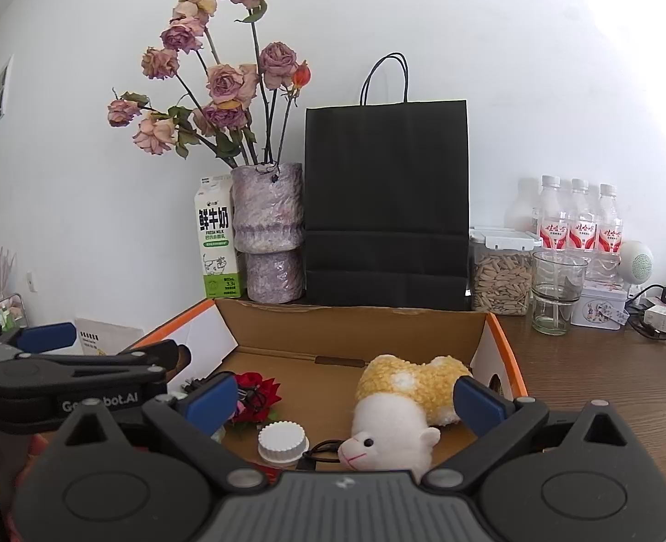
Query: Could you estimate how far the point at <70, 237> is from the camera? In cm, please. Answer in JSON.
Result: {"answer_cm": 89.6}
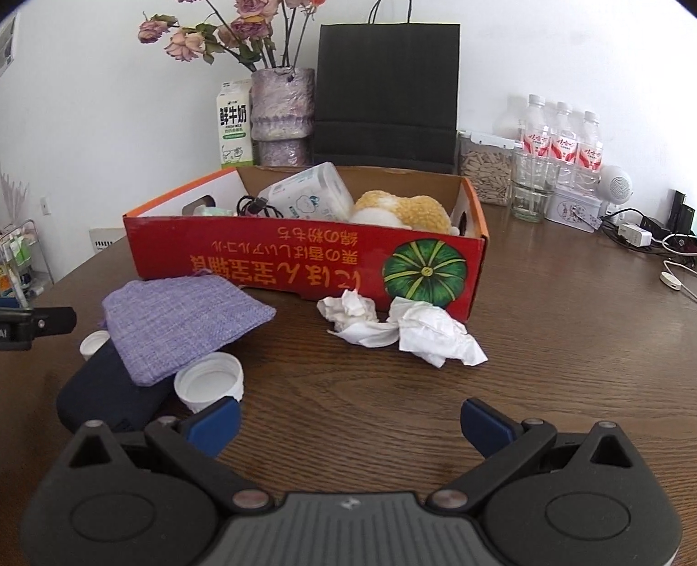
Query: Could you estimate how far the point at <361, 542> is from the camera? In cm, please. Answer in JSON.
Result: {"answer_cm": 4.1}
